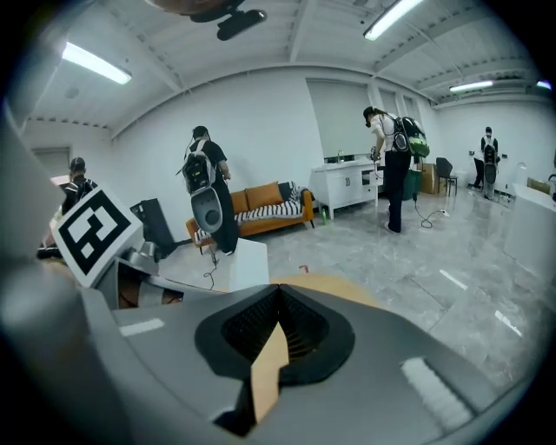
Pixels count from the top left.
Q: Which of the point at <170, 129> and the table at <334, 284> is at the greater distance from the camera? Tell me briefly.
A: The point at <170, 129> is further away.
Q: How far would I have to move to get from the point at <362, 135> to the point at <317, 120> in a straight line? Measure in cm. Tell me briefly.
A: My estimate is 102 centimeters.
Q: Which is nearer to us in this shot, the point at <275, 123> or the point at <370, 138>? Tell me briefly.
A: The nearer one is the point at <275, 123>.
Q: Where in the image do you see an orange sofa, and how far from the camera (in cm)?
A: <269, 200>, 190 centimeters
